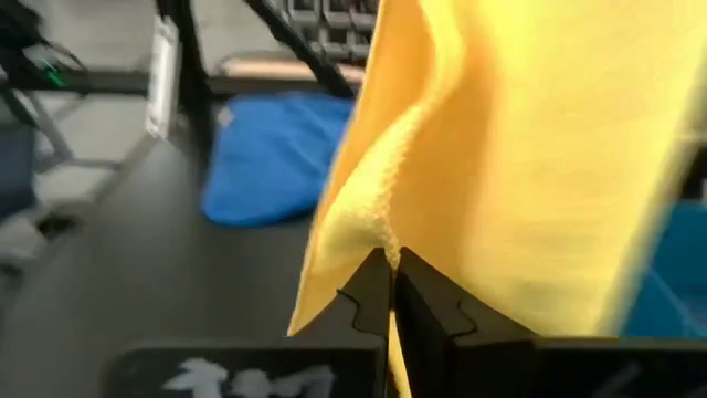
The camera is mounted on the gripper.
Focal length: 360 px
(1) From the camera's point of view, which is nearer: the point at (483,269) or the point at (111,201)?
Solution: The point at (483,269) is closest.
(2) Which one is closer up, the point at (557,302) or the point at (210,242)?
Solution: The point at (557,302) is in front.
(3) What's the range from the camera to the point at (502,324)?
Solution: Roughly 6.2cm.
